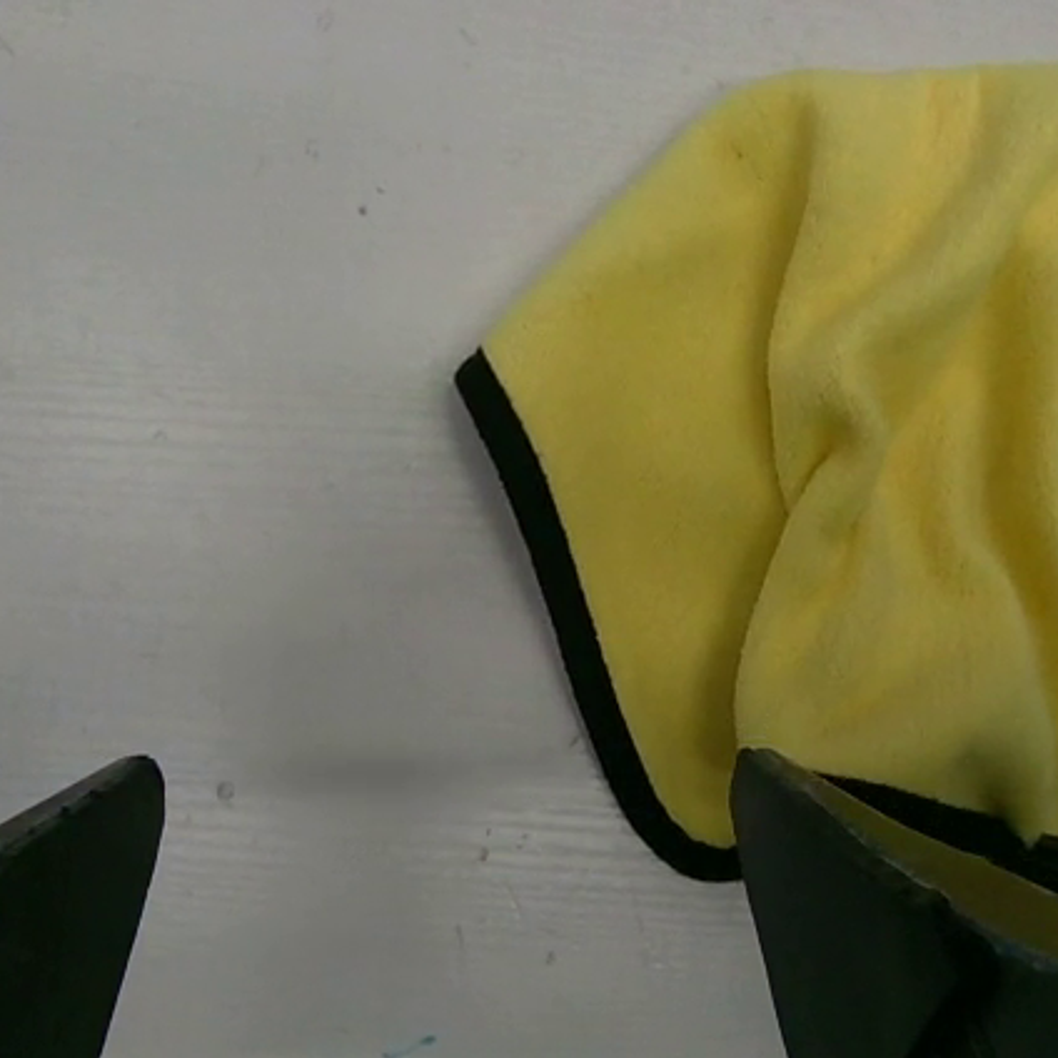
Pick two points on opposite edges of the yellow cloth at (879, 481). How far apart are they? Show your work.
Real size ~ 16.7 cm
Opposite edges: (866, 76), (890, 784)
Size in the image = sqrt((890 - 866)**2 + (784 - 76)**2) = 708 px
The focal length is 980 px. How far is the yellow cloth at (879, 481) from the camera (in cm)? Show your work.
Depth = focal length * real size / size in the image = 980 * 16.7 / 708 = 23.1 cm
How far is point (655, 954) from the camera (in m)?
0.248
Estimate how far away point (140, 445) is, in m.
0.229
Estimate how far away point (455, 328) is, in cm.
23.5
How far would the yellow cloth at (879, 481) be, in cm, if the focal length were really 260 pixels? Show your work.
Depth = focal length * real size / size in the image = 260 * 16.7 / 708 = 6.1 cm
